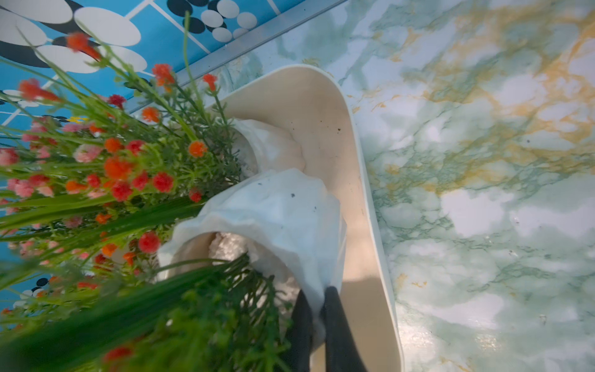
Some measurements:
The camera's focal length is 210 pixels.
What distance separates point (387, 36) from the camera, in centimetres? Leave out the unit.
20.5

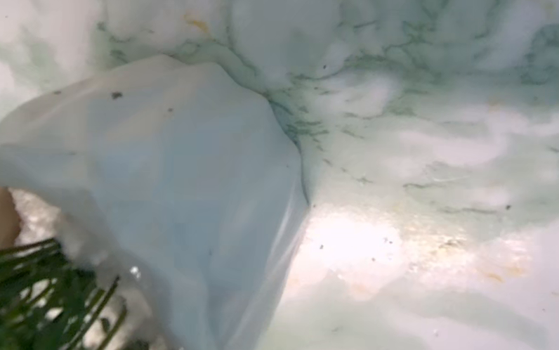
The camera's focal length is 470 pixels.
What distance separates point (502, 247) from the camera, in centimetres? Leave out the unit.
15.4

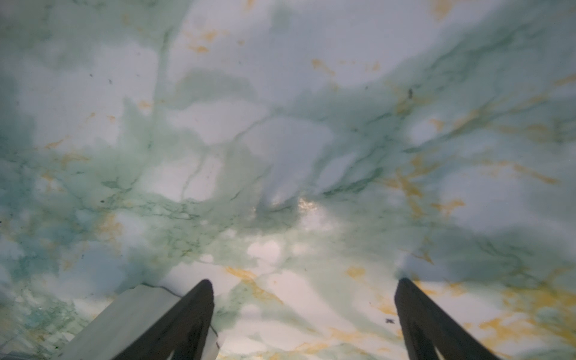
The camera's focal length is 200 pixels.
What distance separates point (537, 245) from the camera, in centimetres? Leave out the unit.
8.2

